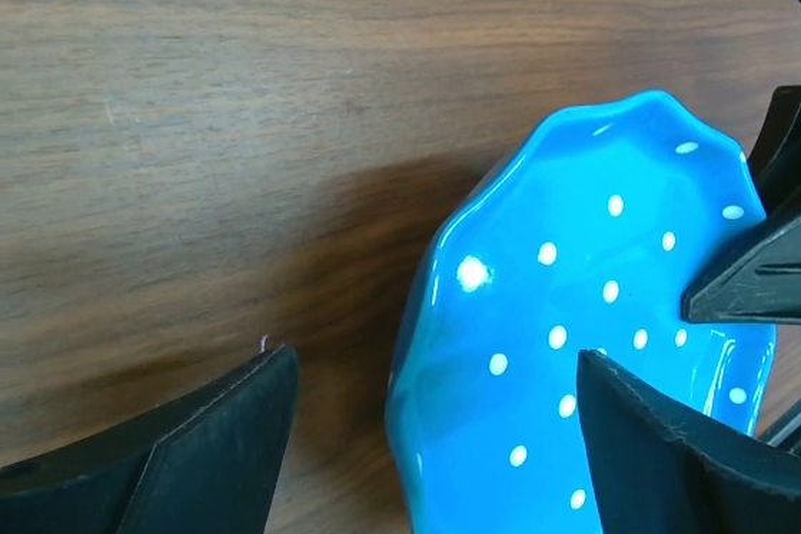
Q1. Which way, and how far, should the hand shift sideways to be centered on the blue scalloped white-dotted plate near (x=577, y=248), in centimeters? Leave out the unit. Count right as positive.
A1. +4.7

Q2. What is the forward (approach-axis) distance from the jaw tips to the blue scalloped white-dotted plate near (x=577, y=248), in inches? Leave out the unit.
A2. 2.1

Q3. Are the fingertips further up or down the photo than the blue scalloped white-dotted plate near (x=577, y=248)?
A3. down

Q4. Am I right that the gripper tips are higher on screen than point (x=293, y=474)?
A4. yes

